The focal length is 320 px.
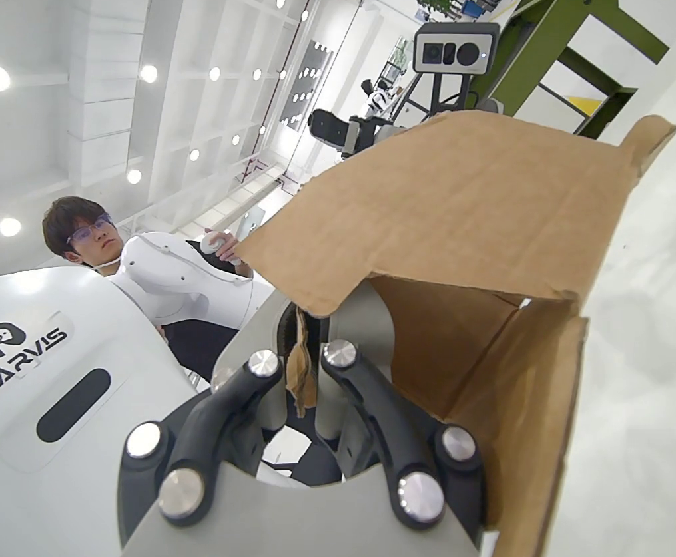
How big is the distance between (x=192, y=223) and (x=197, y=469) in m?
6.52

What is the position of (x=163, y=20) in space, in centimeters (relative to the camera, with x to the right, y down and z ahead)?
(-217.2, -321.9, 362.2)

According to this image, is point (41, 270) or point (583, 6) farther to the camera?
point (583, 6)

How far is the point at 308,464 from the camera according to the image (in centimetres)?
131.6

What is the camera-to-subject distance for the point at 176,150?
492.7cm

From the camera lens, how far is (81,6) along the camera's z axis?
275.6cm

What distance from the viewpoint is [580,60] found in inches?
29.26

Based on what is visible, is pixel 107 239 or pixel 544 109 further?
pixel 544 109

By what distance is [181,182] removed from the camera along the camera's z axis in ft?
17.36

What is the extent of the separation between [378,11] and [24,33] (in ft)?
19.15

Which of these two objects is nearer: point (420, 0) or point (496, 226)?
point (496, 226)

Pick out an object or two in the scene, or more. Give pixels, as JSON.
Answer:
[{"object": "carton", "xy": [465, 203]}]

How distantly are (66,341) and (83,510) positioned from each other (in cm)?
13.8

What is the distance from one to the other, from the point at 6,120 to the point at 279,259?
4.52m

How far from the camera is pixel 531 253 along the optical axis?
0.08m

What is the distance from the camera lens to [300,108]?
21.161ft

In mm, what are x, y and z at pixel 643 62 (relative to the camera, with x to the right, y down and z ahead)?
(1353, -953, 1344)

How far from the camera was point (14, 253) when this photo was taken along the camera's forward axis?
3370 mm
